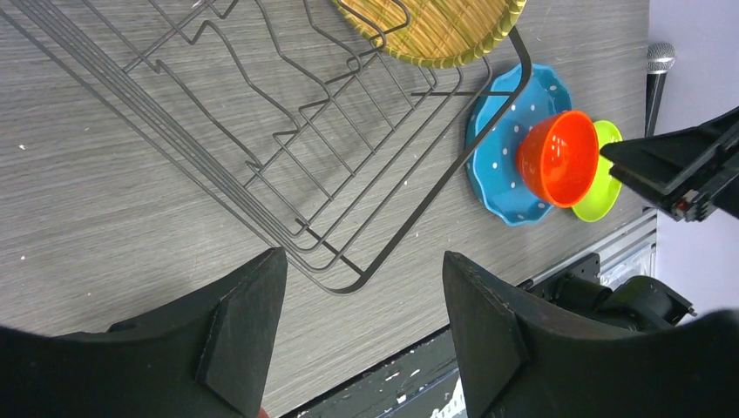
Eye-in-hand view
Estimate the true distance between the point at column 687, row 239 and the point at column 168, row 236. Measure in cm. Roughly is fine.
About 84 centimetres.
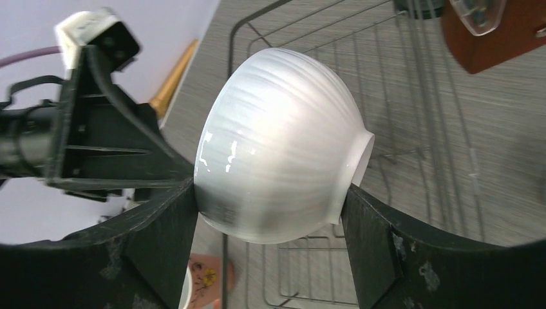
Estimate the true distance between the point at column 147, row 197 and the point at column 203, row 263. Measure in cm. Roughly is fine.
About 19 centimetres.
